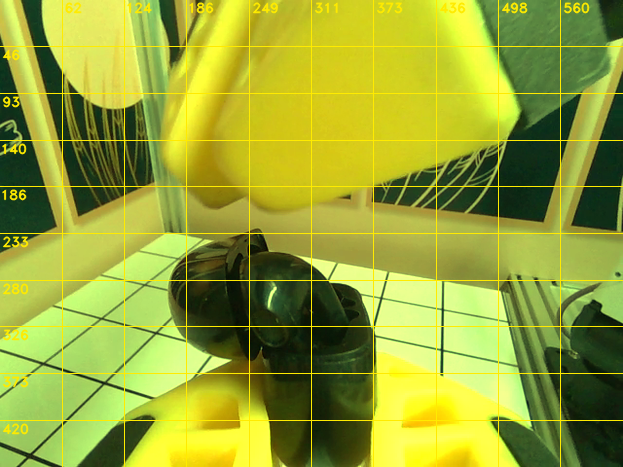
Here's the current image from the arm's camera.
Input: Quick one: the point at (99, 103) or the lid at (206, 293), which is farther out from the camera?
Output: That would be the point at (99, 103).
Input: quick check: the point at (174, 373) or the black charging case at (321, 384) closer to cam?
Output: Pretty sure it's the black charging case at (321, 384).
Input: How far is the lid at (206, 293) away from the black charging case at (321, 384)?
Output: Best guess: 0.027m.
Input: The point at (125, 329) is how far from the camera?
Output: About 0.568m from the camera.
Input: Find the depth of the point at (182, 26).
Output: Close to 0.724m.
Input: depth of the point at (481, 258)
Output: Maybe 0.738m.
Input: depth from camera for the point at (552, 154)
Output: About 0.633m.
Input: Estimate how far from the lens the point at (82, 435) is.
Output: Looks like 0.412m.
